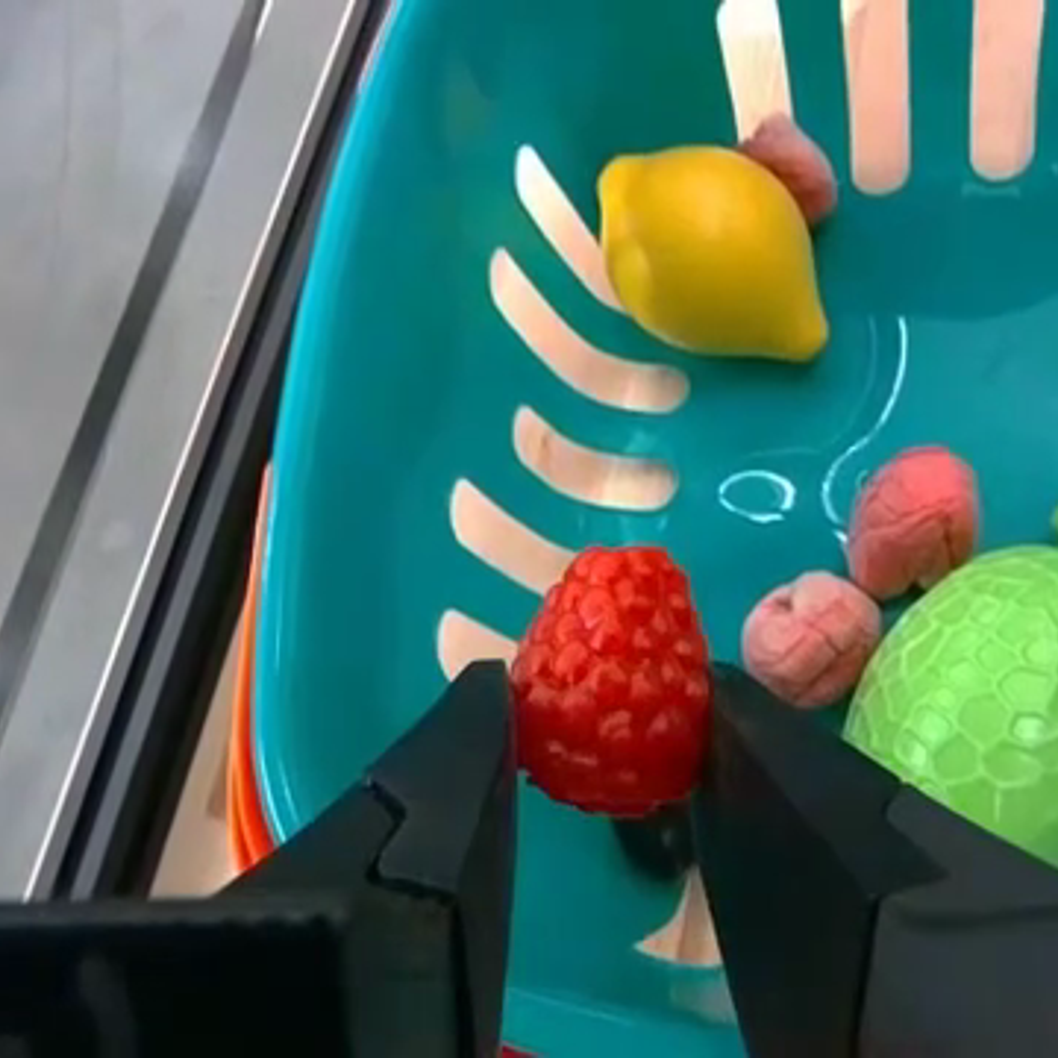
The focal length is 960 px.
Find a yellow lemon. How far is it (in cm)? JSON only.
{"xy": [709, 248], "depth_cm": 20.1}
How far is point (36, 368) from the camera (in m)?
1.737
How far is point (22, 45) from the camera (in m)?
2.154
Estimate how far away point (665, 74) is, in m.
0.213
